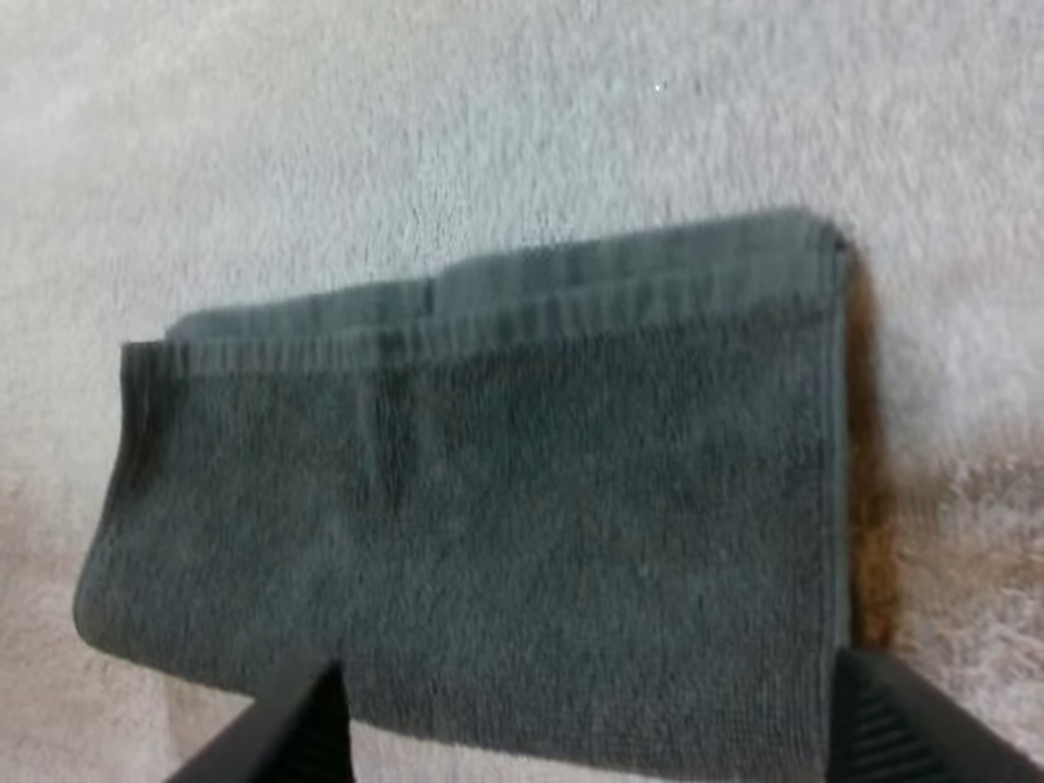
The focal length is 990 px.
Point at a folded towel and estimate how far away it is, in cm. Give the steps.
Position in the image: (491, 491)
Edges: (460, 743), (462, 263)
Size in pixels = sqrt((462 - 460)**2 + (743 - 263)**2) = 480 px
Real size ~ 14.6 cm
Distance = focal length * real size / size in pixels = 990 * 14.6 / 480 = 30.1 cm
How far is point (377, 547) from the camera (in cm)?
31.9
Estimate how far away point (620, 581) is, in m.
0.27
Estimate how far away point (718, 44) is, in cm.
27.1
